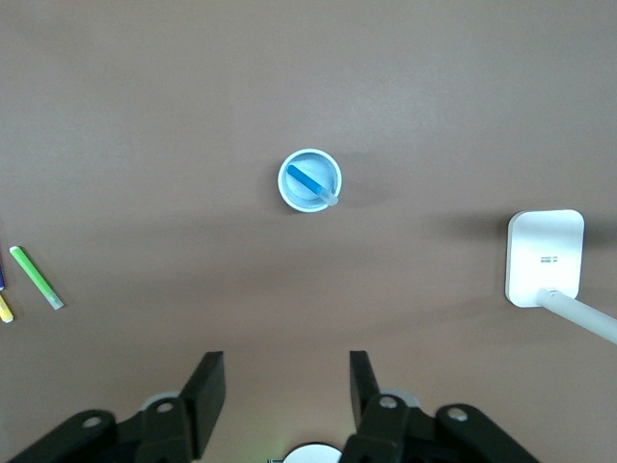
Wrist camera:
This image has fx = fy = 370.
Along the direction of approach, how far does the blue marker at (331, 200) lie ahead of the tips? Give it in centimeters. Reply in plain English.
Along the gripper's pointing direction, the blue marker at (331, 200) lies ahead of the fingertips by 36.9 centimeters.
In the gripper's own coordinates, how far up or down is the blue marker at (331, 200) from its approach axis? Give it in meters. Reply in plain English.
The gripper's vertical error to the blue marker at (331, 200), expressed in its own frame, is 0.063 meters up.
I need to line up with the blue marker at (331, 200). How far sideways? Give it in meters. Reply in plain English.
Seen from the wrist camera, the blue marker at (331, 200) is offset from the fingertips by 0.043 meters to the right.
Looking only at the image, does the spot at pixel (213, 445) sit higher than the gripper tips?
No.
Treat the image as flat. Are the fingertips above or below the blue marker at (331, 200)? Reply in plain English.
The fingertips appear below the blue marker at (331, 200) in the image.
